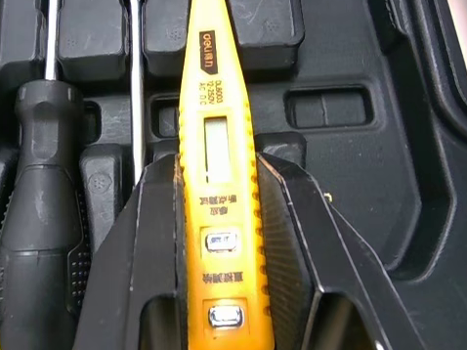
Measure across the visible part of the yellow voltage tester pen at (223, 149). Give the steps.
Real size ≈ 1.8 cm
Opposite edges: (180, 152), (253, 148)
Size in pixels = √((253 − 180)² + (152 − 148)²) = 73 px
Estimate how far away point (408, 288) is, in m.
0.099
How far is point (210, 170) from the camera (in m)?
0.093
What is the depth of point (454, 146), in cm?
10.6
